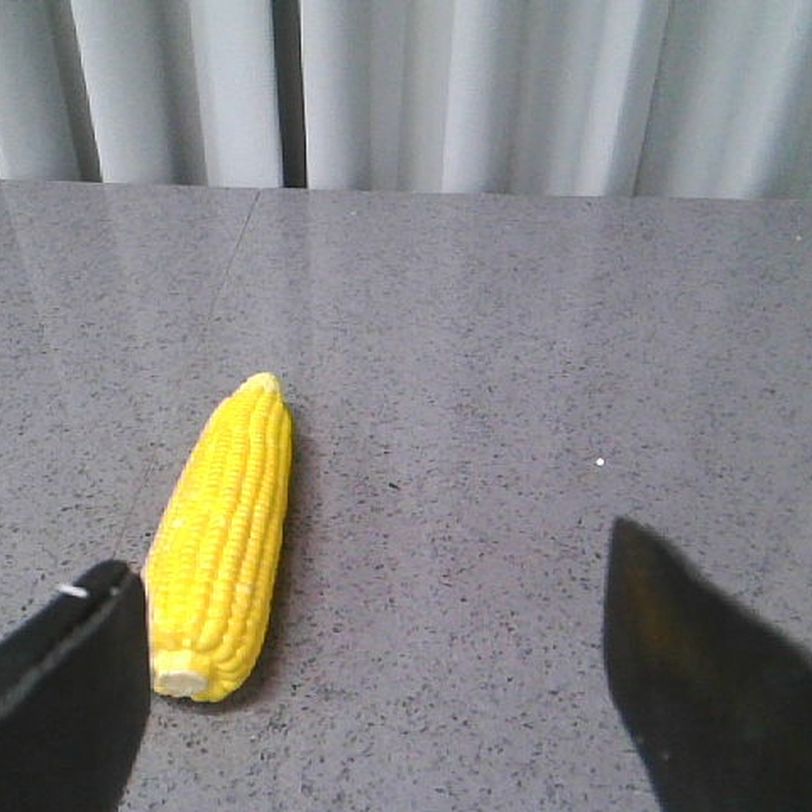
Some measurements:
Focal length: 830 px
Operator: How far does the TCP still need to travel forward to reach the level of the corn?
A) 18 centimetres
B) 11 centimetres
Robot: A
Operator: What lateral correction lines the TCP up with the corn?
A) right by 6 centimetres
B) left by 6 centimetres
Robot: B
